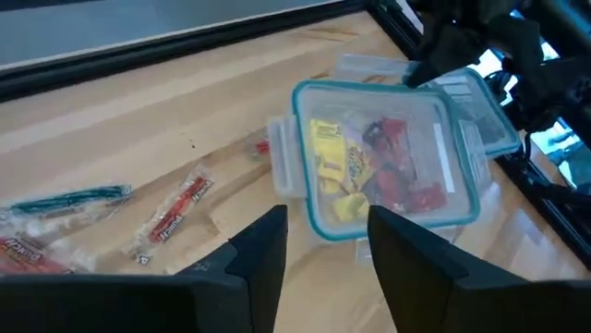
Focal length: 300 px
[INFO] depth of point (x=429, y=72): 37 cm.
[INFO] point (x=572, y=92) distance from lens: 48 cm.
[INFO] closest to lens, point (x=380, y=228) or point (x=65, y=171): Point (x=380, y=228).
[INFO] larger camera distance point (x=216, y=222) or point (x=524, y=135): Point (x=524, y=135).
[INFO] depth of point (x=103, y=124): 33 cm.
